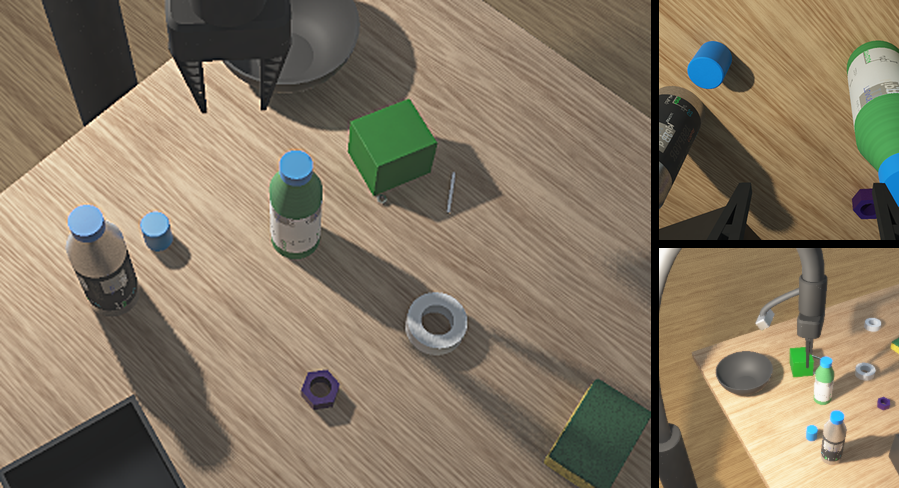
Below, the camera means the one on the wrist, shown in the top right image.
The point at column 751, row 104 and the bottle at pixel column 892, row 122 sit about 6.5 inches from each other.
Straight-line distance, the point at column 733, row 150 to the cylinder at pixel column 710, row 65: 4.7 inches.
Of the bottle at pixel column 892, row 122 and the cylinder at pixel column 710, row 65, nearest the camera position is the bottle.
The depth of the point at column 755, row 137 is 13.9 inches.
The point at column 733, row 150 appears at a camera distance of 14.4 inches.
